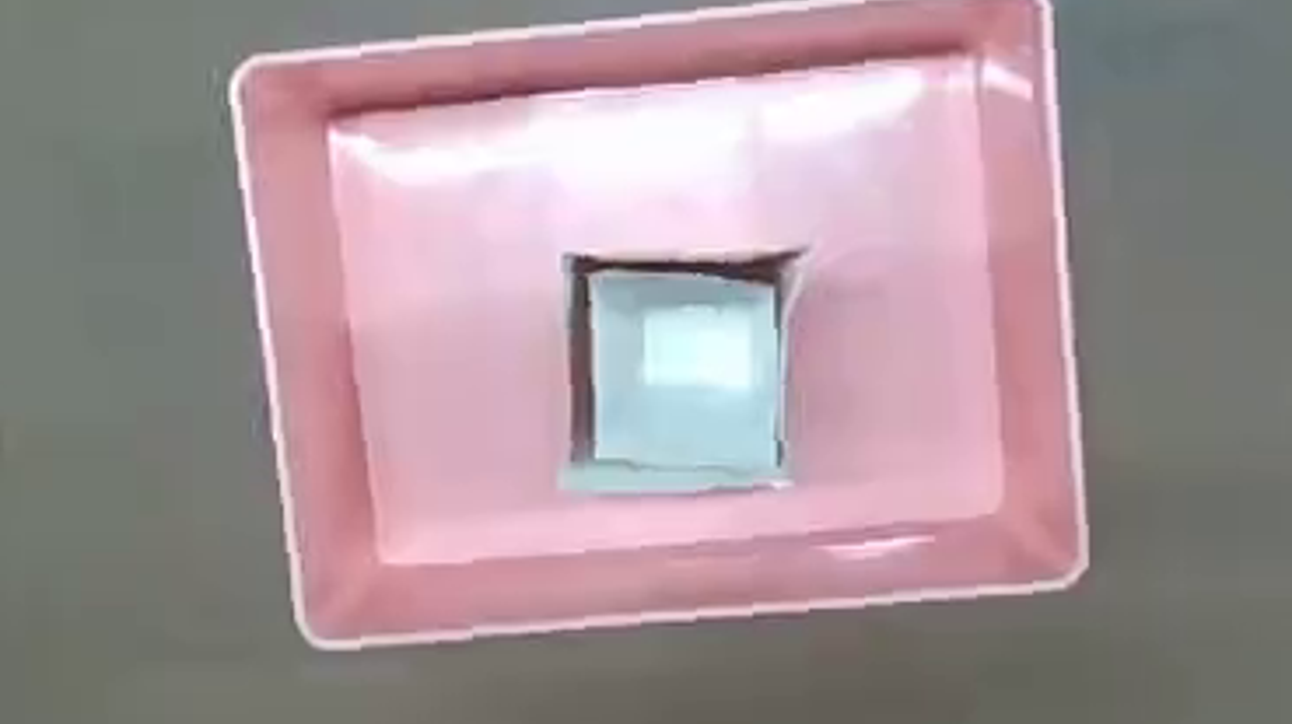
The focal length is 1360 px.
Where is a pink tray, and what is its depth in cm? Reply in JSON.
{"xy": [425, 176], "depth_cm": 63.0}
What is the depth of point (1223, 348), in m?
0.625
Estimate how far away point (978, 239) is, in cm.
62.4
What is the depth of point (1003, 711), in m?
0.647
